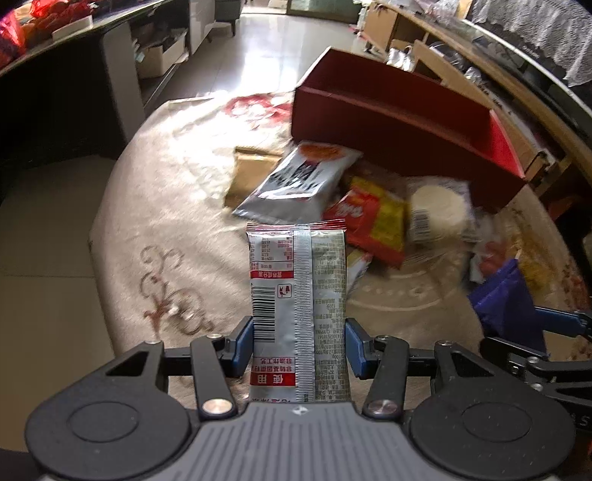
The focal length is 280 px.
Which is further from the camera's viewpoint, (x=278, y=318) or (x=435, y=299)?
(x=435, y=299)

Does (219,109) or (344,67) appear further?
(344,67)

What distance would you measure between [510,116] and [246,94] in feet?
1.866

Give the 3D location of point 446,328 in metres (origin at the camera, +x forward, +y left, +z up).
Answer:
(0.219, -0.136, -0.077)

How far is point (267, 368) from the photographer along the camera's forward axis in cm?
12.9

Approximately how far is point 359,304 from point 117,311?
0.201 metres

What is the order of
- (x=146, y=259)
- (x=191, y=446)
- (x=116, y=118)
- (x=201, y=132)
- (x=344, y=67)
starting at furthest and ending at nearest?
(x=116, y=118) → (x=344, y=67) → (x=201, y=132) → (x=146, y=259) → (x=191, y=446)

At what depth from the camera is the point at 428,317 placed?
0.730ft

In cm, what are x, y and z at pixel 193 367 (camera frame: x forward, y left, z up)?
(7.7, 3.2, -3.9)

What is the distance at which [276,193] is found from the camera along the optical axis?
0.725 ft

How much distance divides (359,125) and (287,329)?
22.4 cm

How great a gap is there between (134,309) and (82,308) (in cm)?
39.8

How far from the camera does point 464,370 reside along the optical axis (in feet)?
0.249

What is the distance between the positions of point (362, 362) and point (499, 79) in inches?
26.42

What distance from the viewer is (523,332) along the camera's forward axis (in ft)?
0.474

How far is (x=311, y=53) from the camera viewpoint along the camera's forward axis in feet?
3.948

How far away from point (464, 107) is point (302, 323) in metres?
0.425

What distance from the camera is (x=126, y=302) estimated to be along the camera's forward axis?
19.5 centimetres

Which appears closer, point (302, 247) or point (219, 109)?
point (302, 247)

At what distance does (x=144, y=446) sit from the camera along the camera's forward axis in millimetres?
39

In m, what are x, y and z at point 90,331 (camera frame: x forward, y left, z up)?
(0.420, 0.403, -0.170)

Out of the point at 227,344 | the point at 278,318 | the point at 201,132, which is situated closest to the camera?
the point at 227,344

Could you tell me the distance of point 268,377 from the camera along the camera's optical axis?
0.128 meters
